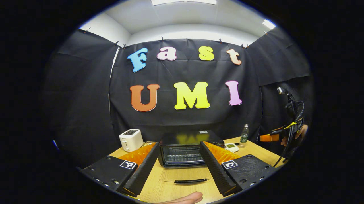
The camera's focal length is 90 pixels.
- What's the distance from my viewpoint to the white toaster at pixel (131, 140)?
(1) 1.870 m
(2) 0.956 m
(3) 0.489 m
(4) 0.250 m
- (3)
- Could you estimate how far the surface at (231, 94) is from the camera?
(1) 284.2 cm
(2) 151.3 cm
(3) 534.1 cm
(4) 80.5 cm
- (4)
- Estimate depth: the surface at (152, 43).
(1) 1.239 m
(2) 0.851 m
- (2)
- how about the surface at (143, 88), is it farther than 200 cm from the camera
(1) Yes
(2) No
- (2)
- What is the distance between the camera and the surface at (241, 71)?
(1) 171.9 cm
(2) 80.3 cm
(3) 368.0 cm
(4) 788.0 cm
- (2)
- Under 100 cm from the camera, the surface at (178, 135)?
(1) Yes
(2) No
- (1)
